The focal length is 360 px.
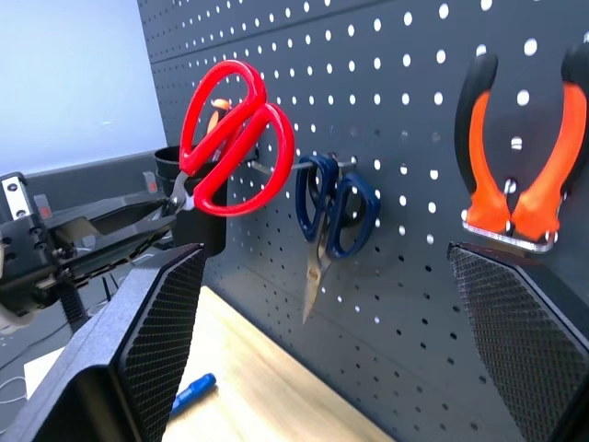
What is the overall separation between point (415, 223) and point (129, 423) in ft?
0.739

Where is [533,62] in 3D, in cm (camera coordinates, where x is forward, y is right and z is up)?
(17.1, 11.5, 7.6)

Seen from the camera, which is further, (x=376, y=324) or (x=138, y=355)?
(x=376, y=324)

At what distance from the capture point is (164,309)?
0.074 m

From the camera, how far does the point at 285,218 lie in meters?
0.392

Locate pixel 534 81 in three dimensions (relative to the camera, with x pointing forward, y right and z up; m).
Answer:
(0.173, 0.117, 0.068)

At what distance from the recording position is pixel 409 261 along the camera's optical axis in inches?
10.61

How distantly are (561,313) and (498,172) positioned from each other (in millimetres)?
154

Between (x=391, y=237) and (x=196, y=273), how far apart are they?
20.6 cm

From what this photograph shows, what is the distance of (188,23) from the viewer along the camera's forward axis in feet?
1.400

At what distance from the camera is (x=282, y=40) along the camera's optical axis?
0.301 m

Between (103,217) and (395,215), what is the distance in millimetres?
199

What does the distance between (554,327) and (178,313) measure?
2.94 inches

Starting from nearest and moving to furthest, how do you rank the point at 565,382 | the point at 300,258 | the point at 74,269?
the point at 565,382 < the point at 74,269 < the point at 300,258

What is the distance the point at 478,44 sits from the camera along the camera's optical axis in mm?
187

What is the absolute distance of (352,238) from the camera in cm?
30.1

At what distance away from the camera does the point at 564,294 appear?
2.77 inches

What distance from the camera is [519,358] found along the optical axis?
2.93 inches

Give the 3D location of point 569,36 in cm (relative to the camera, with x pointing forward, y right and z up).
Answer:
(15.7, 12.2, 8.1)

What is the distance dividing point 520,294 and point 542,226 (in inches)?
4.77

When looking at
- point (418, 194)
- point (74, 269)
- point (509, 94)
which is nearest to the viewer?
point (509, 94)

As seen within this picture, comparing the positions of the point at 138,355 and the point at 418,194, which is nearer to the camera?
the point at 138,355

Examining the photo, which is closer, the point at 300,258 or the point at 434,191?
the point at 434,191
